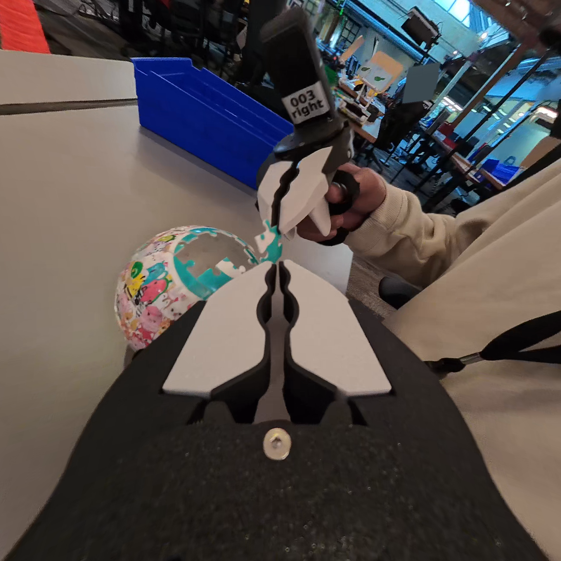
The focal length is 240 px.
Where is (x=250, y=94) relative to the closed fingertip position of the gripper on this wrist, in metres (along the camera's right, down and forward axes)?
(-0.225, -1.379, 1.614)

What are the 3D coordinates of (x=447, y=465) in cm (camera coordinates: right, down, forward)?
(3.5, 3.9, 4.9)

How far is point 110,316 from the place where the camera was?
23.9cm

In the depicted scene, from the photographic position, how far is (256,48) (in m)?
1.61

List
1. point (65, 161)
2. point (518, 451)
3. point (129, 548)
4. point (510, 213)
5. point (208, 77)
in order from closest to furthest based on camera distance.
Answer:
point (129, 548)
point (518, 451)
point (510, 213)
point (65, 161)
point (208, 77)

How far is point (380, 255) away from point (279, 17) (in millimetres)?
266

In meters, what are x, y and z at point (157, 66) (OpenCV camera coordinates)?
(-0.238, -0.415, 0.456)

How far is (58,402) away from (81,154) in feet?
1.16

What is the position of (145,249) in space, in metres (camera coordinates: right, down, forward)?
(-0.102, -0.024, 0.176)

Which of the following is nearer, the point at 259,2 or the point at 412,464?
the point at 412,464

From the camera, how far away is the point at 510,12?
4.21 m

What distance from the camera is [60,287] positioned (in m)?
0.23

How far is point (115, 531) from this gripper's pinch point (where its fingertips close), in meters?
0.12

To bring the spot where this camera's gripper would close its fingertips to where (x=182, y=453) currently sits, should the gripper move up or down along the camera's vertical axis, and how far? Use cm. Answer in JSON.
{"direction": "down", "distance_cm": 4.5}

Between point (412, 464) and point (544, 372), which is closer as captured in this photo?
point (412, 464)

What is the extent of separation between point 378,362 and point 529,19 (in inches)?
297.02

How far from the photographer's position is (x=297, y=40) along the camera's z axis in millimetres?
183

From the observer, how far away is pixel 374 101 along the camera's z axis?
2.51m

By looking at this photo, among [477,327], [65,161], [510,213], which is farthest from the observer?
[65,161]

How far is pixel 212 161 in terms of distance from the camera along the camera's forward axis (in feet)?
1.62

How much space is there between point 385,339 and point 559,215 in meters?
0.28

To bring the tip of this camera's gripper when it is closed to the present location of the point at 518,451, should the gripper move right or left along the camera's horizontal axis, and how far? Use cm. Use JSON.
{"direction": "right", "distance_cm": 16.4}

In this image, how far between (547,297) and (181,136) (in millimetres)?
586

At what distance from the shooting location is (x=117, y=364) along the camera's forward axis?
217 mm

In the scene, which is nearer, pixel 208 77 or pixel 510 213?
pixel 510 213

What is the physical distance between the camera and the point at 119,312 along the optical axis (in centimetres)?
16.9
